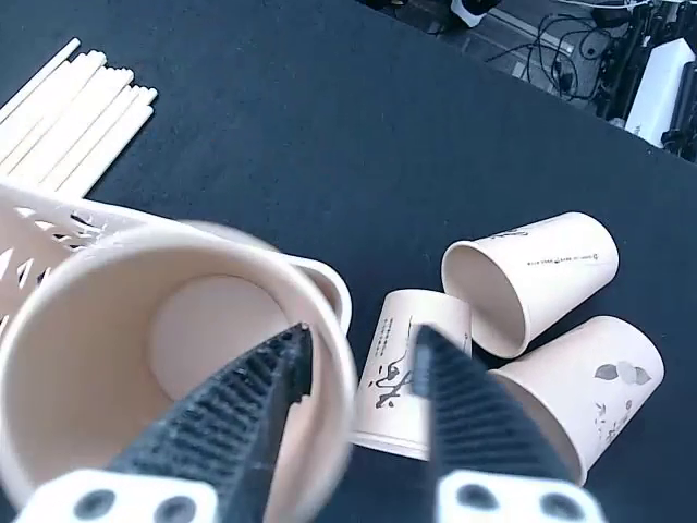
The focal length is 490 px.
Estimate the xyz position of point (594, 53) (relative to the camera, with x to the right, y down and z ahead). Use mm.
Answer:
(621, -497, 1225)

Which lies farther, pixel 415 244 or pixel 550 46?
pixel 550 46

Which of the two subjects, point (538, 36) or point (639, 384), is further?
point (538, 36)

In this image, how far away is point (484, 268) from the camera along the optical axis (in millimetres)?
308

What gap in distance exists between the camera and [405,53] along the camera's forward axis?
361mm

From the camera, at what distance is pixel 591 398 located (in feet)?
0.847

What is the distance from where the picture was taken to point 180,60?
1.141 ft

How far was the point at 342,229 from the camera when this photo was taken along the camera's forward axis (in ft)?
1.080

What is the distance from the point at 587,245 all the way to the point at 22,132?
0.367 metres

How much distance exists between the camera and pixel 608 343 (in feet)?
0.922

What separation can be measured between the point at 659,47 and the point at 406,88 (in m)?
1.059

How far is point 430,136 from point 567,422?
0.201 meters

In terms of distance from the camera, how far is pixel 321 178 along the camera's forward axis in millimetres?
335

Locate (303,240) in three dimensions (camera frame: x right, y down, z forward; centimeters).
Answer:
(-2.6, -1.0, 32.6)

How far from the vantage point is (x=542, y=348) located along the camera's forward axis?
0.287 meters

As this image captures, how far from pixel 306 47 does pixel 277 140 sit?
74 millimetres

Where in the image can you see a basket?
[328,286]

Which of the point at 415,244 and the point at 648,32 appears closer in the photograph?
the point at 415,244
